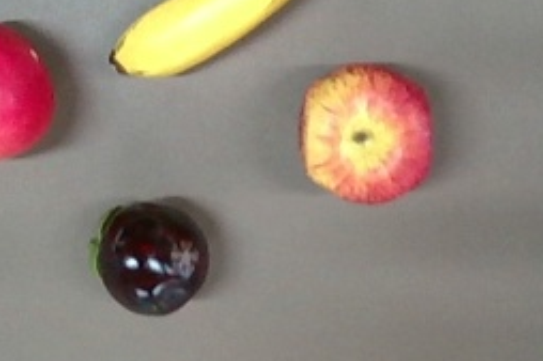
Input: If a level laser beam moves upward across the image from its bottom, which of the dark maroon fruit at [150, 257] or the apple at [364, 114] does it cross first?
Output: the dark maroon fruit
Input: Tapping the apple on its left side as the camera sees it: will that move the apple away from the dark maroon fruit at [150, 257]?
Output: yes
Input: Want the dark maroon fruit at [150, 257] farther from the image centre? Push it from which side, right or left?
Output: right
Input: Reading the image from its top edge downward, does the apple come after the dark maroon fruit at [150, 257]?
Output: no
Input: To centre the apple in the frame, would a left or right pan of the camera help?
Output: right
